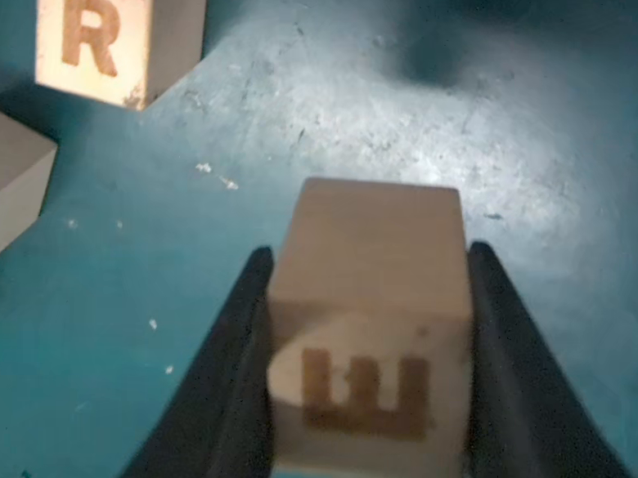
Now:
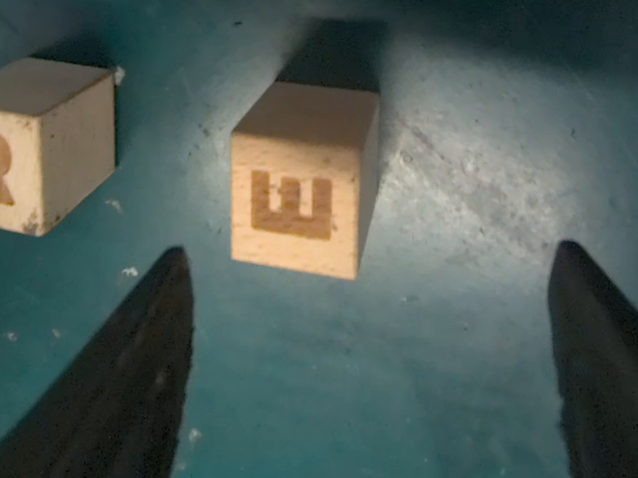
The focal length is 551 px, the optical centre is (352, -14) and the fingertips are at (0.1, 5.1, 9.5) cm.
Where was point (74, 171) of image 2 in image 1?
[171, 53]
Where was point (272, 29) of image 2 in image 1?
out of view
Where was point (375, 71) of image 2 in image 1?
out of view
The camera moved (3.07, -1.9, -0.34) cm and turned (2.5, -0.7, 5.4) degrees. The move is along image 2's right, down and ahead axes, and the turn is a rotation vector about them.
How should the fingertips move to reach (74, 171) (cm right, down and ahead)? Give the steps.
In image 1: (171, 53)
Lens distortion: small
Without the rotation = (171, 53) rotated by (-2.5, 0.7, -5.4) degrees = (185, 94)
Shift in x = 185 - 74 = 111 px
Pixels from centre = 185 - 352 = -167 px
Depth = (focal length * move right - pixels from centre * move ahead) / shift = (551 * 3.07 - (-167) * (-0.34)) / 111 = (1691.57 - 56.78) / 111 = 1634.79 / 111 = 14.7 cm
Right of the camera ~ -7.5 cm
Down from the camera ~ 4.6 cm
Offset = (right, down, depth) - fingertips = (-7.5, 4.6, 14.7) - (0.1, 5.1, 9.5) = (-7.6, -0.5, 5.2) cm
Between the fingers? no
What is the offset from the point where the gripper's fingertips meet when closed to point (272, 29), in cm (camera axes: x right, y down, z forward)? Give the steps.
In image 1: out of view, so can't triangulate
Depth ~ 14.9 cm
Right of the camera = (x - centre x) * depth / focal length = (272 - 352) * 14.9 / 551 = -2.2 cm
Down from the camera = (y - centre y) * depth / focal length = (29 - (-14)) * 14.9 / 551 = 1.2 cm
Offset = (right, down, depth) - fingertips = (-2.2, 1.2, 14.9) - (0.1, 5.1, 9.5) = (-2.3, -3.9, 5.4) cm
Between the fingers? no
